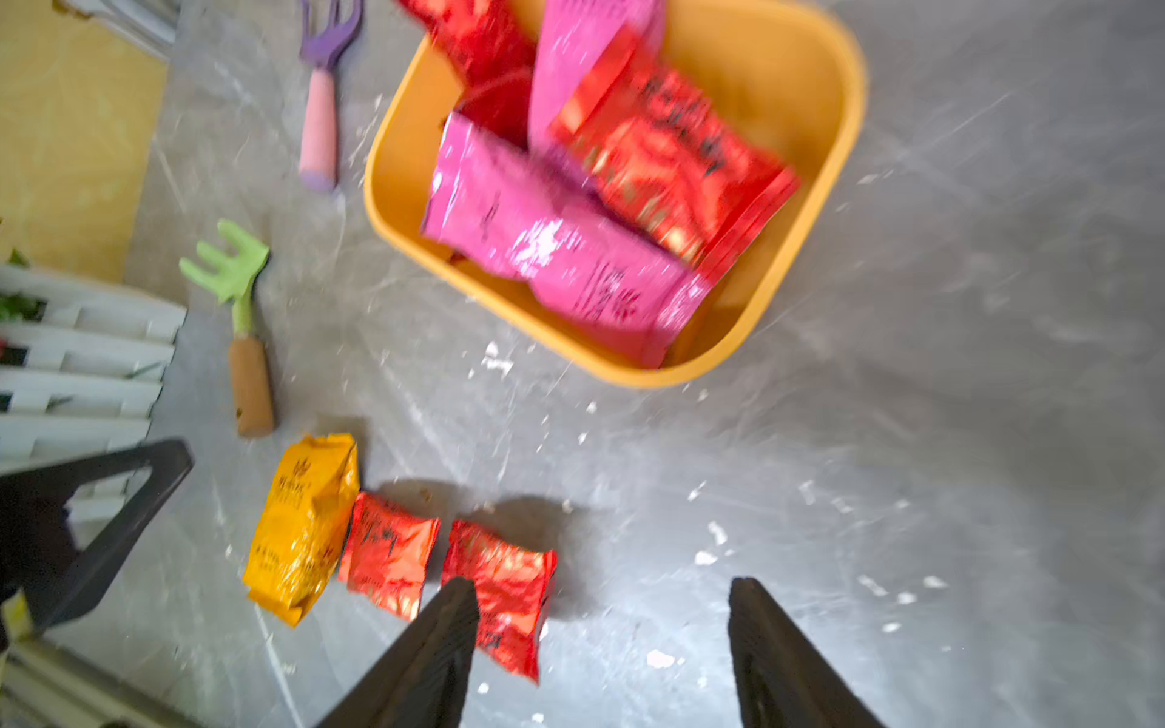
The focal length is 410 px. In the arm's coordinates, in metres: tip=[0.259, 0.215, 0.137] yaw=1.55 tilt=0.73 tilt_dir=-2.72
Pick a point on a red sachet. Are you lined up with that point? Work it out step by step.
Red sachet: at (685, 180)
Spot straight below the gripper: (687, 515)
Gap right in the picture ≈ 0.015 m
Gap up in the picture ≈ 0.135 m
Picture right, in the arm's axes = (cos(yaw), sin(yaw)) = (cos(1.55), sin(1.55)) = (0.021, 1.000)
Picture up, in the arm's axes = (-sin(yaw), cos(yaw)) = (-1.000, 0.021)
Move = gap right × picture right + gap up × picture up = 0.015 × (0.021, 1.000) + 0.135 × (-1.000, 0.021) = (-0.135, 0.018) m
New position = tip + move = (0.259, 0.215) + (-0.135, 0.018) = (0.124, 0.233) m
Distance to move = √((-0.135)² + 0.018²) = 0.136 m
Lined up (within 0.02 m)? 0.136 ≥ 0.02, so no
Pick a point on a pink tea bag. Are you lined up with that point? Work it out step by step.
Pink tea bag: at (540, 236)
Spot straight below the gripper: (687, 515)
Gap right in the picture ≈ -0.050 m
Gap up in the picture ≈ 0.120 m
Picture right, in the arm's axes = (cos(yaw), sin(yaw)) = (cos(1.55), sin(1.55)) = (0.021, 1.000)
Picture up, in the arm's axes = (-sin(yaw), cos(yaw)) = (-1.000, 0.021)
Move = gap right × picture right + gap up × picture up = -0.050 × (0.021, 1.000) + 0.120 × (-1.000, 0.021) = (-0.121, -0.047) m
New position = tip + move = (0.259, 0.215) + (-0.121, -0.047) = (0.138, 0.168) m
Distance to move = √((-0.121)² + (-0.047)²) = 0.130 m
Lined up (within 0.02 m)? 0.130 ≥ 0.02, so no
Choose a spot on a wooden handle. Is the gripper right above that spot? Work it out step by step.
Wooden handle: at (249, 360)
Spot straight below the gripper: (687, 515)
Gap right in the picture ≈ -0.354 m
Gap up in the picture ≈ 0.098 m
Picture right, in the arm's axes = (cos(yaw), sin(yaw)) = (cos(1.55), sin(1.55)) = (0.021, 1.000)
Picture up, in the arm's axes = (-sin(yaw), cos(yaw)) = (-1.000, 0.021)
Move = gap right × picture right + gap up × picture up = -0.354 × (0.021, 1.000) + 0.098 × (-1.000, 0.021) = (-0.105, -0.352) m
New position = tip + move = (0.259, 0.215) + (-0.105, -0.352) = (0.154, -0.137) m
Distance to move = √((-0.105)² + (-0.352)²) = 0.367 m
Lined up (within 0.02 m)? 0.367 ≥ 0.02, so no
